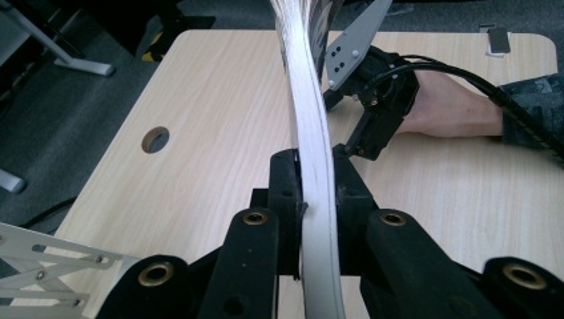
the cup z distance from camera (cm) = no cup visible
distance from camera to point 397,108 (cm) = 27
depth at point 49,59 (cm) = 194
